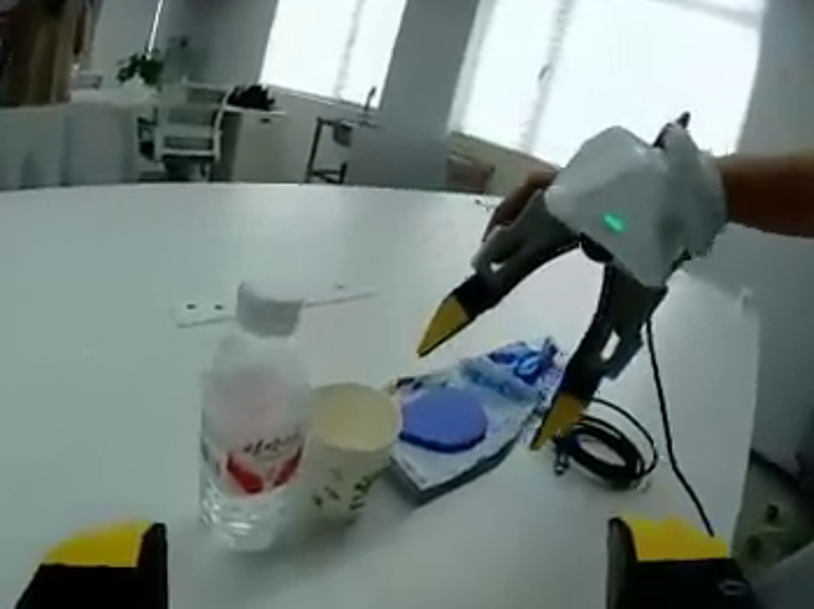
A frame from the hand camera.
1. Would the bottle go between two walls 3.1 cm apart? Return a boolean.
False
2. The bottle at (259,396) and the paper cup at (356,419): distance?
My estimate is 9.8 cm.
